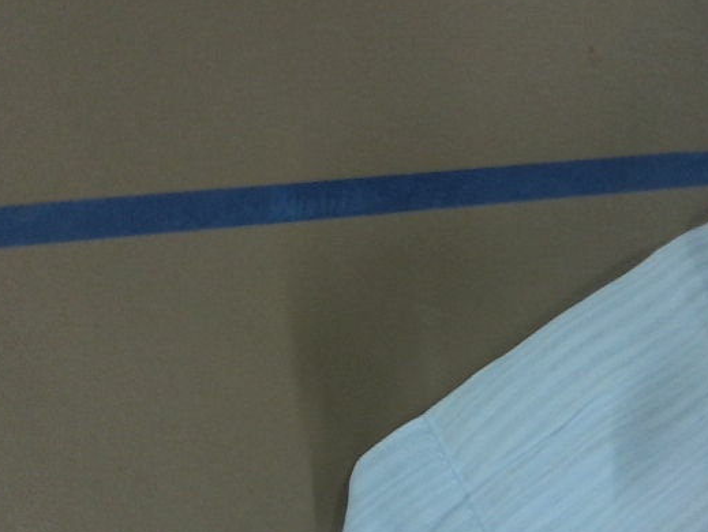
Say the depth of pixel x=675, y=171. Report lengths in centimetres. Round it.
Answer:
18
Could you estimate how far pixel x=572, y=319 is from the camera, in centimetres? Round it.
Answer:
17
What's the spatial distance between pixel x=572, y=319 and pixel x=216, y=94, in centimetres? Round it.
Answer:
11
Please estimate how far pixel x=584, y=70 lies from pixel x=452, y=501. Report lengths in centimetres. Round it.
Answer:
12
